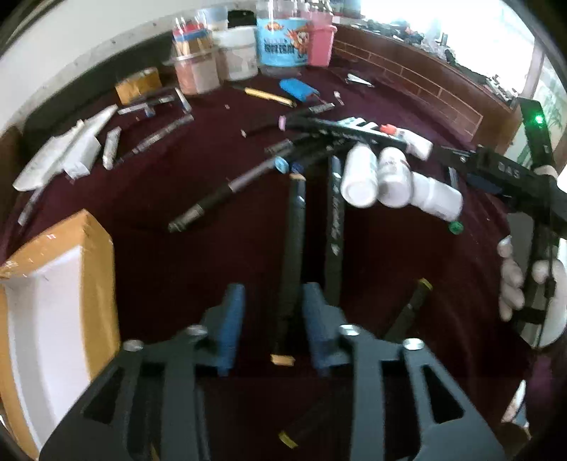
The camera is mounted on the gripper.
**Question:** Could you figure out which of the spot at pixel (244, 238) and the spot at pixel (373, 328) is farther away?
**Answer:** Looking at the spot at pixel (244, 238) and the spot at pixel (373, 328), the one further back is the spot at pixel (244, 238).

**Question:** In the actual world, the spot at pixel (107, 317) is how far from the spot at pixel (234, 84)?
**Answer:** The direct distance between the spot at pixel (107, 317) and the spot at pixel (234, 84) works out to 38.6 cm.

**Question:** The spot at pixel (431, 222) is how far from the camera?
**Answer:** The camera is separated from the spot at pixel (431, 222) by 16.9 cm.

